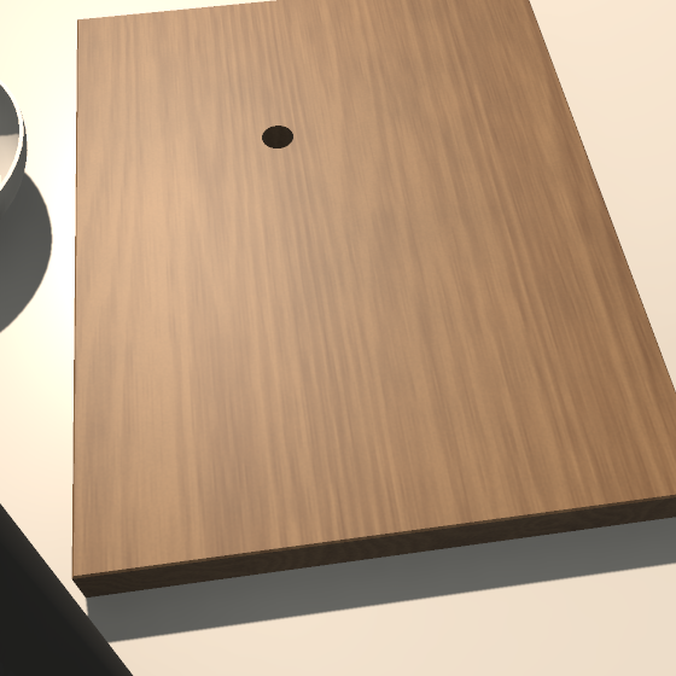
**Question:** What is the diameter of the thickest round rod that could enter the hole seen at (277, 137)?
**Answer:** 9 mm.

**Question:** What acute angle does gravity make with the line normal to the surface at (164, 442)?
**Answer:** 0 deg.

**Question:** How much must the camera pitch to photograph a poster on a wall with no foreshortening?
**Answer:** 58 deg.

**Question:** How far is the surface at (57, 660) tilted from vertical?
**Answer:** 0 deg.

